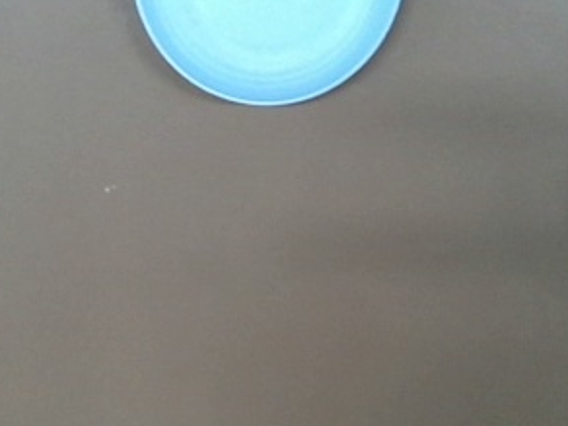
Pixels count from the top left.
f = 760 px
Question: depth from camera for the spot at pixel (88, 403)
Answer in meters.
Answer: 0.661

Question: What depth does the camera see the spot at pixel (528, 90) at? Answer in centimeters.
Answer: 61.0

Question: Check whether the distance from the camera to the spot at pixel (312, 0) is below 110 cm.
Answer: yes

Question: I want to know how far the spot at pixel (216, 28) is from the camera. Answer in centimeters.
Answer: 57.6

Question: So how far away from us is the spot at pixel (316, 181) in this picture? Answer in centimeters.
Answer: 61.9

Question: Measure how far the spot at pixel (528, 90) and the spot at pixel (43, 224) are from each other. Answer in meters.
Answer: 0.406

